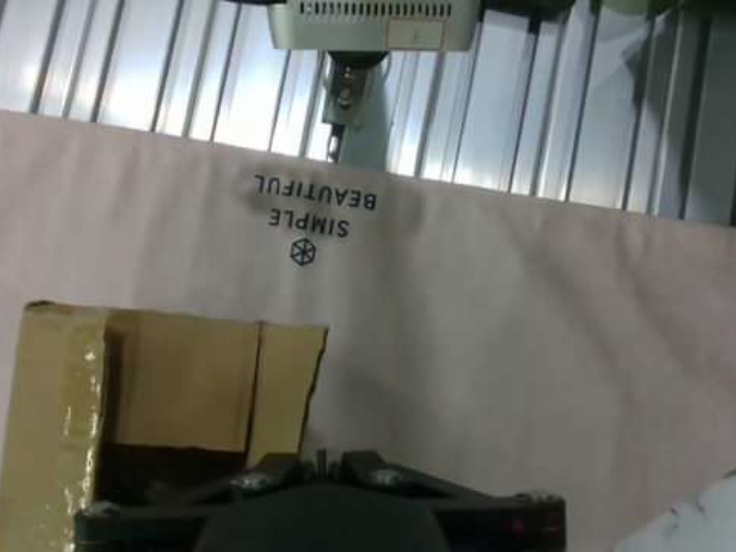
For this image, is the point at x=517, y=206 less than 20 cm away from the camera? no
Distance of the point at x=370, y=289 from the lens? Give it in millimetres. 460
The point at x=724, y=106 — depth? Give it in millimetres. 497
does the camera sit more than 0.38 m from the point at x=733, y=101 yes
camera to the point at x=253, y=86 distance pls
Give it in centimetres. 47.1
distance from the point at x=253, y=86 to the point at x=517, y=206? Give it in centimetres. 19.7
